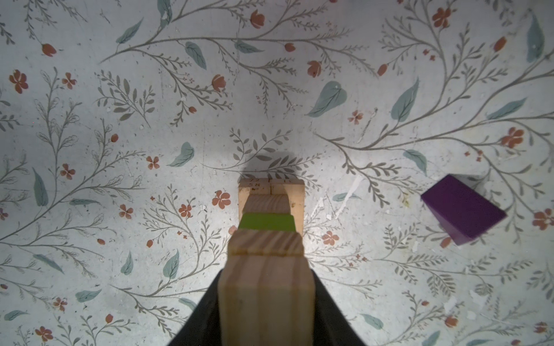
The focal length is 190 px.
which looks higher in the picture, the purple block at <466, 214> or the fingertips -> the purple block at <466, 214>
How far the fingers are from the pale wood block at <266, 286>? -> 3.9 centimetres
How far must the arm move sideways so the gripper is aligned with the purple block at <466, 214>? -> 15.4 centimetres to the right
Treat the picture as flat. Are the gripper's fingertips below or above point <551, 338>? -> above
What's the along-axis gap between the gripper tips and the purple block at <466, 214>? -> 5.4 centimetres
